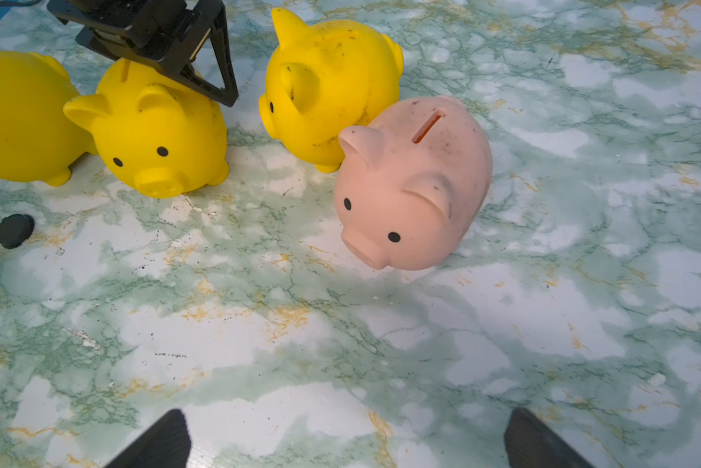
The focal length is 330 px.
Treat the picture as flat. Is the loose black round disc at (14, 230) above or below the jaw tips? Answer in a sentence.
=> In the picture, the loose black round disc at (14, 230) is above the jaw tips.
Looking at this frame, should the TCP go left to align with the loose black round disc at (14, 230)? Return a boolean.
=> true
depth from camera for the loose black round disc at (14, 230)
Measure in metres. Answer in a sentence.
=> From the viewpoint of this photo, the loose black round disc at (14, 230) is 0.326 meters away.
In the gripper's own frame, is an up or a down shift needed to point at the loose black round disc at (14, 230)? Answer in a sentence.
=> To aim directly at the loose black round disc at (14, 230), the end effector must shift, in its own frame, down.
